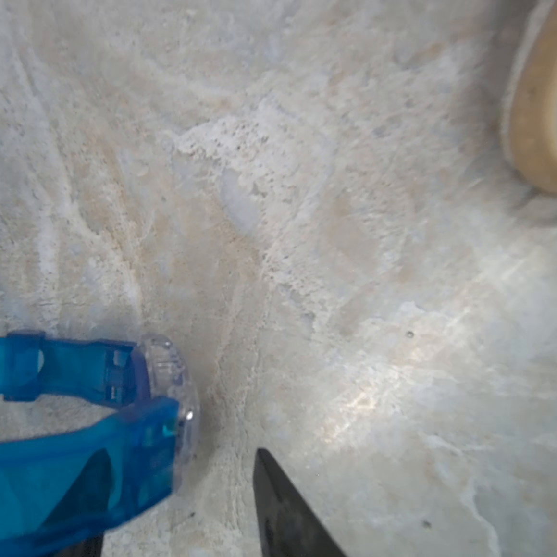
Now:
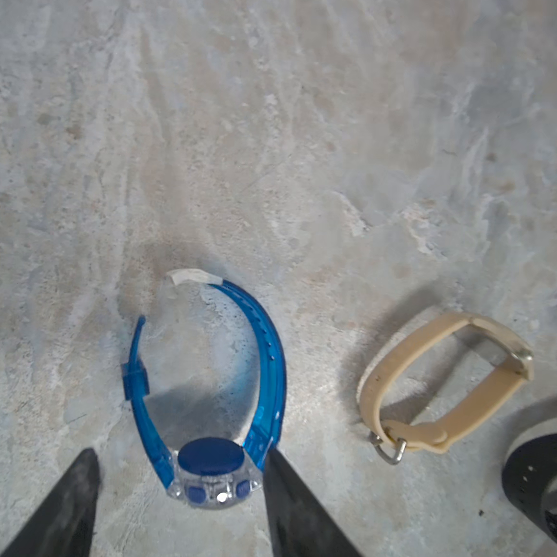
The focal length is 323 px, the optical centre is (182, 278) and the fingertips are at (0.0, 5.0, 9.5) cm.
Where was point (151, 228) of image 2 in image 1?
[76, 103]
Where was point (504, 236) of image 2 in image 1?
out of view
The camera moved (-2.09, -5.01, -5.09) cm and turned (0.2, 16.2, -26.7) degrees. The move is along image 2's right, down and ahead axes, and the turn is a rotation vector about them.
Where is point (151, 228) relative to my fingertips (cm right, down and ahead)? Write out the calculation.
Match in image 1: (76, 103)
Lens distortion: small
Without the rotation = (76, 103) rotated by (-0.2, -16.2, 26.7) degrees = (72, 33)
Shift in y = 33 - 228 = -195 px
Pixels from centre = 33 - 278 = -245 px
Depth = (focal length × move down - pixels from centre × move ahead) / shift = (323 × (-5.01) - (-245) × (-5.09)) / (-195) = (-1618.23 - 1247.05) / (-195) = -2865.28 / (-195) = 14.7 cm
Right of the camera ≈ -1.4 cm
Down from the camera ≈ -2.1 cm
From the fingertips = (right, down, depth) - fingertips = (-1.4, -2.1, 14.7) - (0.0, 5.0, 9.5) = (-1.4, -7.1, 5.2) cm
Between the fingers? no
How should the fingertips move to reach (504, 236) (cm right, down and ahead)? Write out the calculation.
Match in image 1: out of view, so can't triangulate
Estimated depth ≈ 16.9 cm
Right of the camera = (x - centre x) × depth / focal length = (504 - 182) × 16.9 / 323 = 16.8 cm
Down from the camera = (y - centre y) × depth / focal length = (236 - 278) × 16.9 / 323 = -2.2 cm
From the fingertips = (right, down, depth) - fingertips = (16.8, -2.2, 16.9) - (0.0, 5.0, 9.5) = (16.8, -7.2, 7.4) cm
Between the fingers? no
